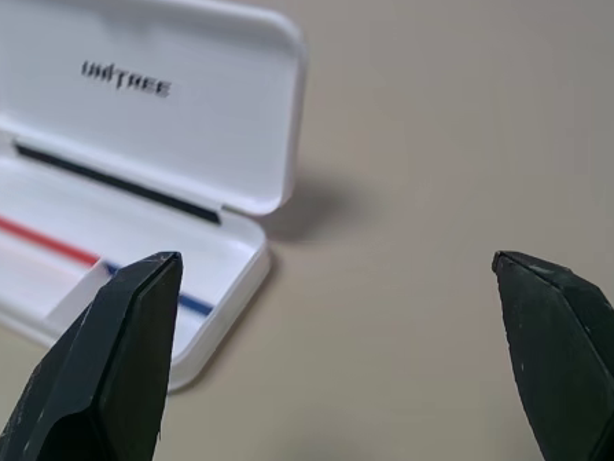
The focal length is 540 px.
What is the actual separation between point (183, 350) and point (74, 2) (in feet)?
0.58

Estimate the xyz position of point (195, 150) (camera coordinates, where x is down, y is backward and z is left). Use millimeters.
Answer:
(-39, -266, 55)

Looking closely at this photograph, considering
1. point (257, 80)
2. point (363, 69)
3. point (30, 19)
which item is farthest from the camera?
point (363, 69)

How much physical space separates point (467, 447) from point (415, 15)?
350 millimetres

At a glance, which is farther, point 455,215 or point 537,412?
point 455,215

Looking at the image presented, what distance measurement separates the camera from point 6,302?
222mm

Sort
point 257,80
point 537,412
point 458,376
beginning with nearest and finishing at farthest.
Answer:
point 537,412 < point 458,376 < point 257,80

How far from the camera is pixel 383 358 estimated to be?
0.21 m

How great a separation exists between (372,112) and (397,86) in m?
0.04

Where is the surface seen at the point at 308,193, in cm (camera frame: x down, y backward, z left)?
(-1.9, -27.8, 0.0)

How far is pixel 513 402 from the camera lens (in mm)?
193

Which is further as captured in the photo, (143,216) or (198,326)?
(143,216)

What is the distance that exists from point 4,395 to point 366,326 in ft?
0.46

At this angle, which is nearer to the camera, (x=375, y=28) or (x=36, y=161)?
(x=36, y=161)

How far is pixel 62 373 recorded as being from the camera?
0.08 metres

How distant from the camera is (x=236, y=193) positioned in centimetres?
26.4

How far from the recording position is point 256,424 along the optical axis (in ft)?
0.62

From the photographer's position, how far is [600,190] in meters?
0.27

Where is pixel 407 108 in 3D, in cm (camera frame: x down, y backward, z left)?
(-7.5, -33.3, -6.1)

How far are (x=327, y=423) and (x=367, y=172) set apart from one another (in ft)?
0.46

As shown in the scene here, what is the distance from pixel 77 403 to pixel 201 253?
0.17m

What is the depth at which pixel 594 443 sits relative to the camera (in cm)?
8.0

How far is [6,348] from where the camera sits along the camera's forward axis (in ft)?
0.69
